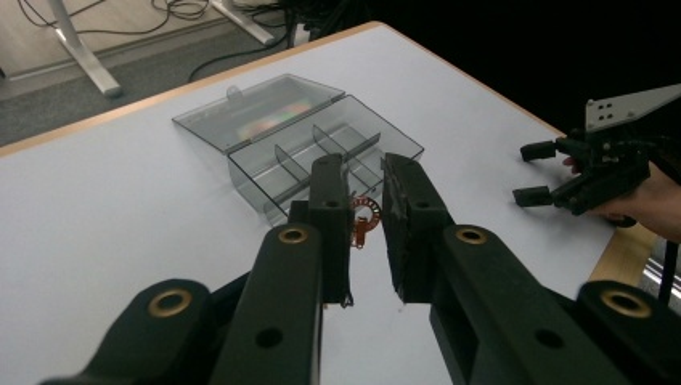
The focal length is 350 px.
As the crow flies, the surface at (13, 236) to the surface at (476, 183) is 486 millimetres.
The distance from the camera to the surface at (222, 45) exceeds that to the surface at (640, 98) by 1299 millimetres.
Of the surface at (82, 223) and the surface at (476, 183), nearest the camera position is the surface at (82, 223).
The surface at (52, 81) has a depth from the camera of 1322 millimetres.
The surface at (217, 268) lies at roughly 319 millimetres from the camera.
